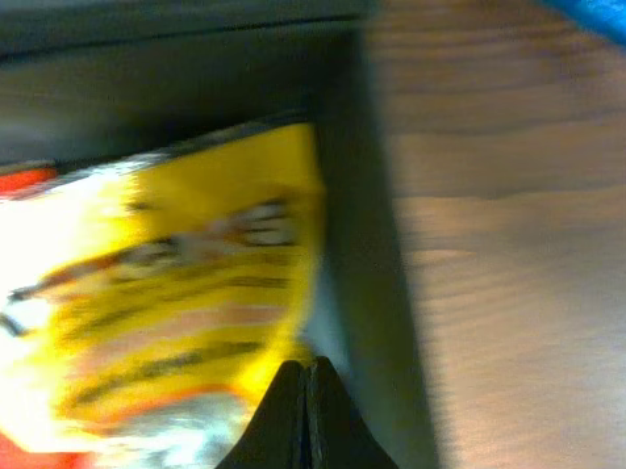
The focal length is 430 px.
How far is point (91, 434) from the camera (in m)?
0.110
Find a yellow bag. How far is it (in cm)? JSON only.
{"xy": [99, 302], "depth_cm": 11.5}
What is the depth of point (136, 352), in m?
0.114
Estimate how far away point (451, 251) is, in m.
0.169
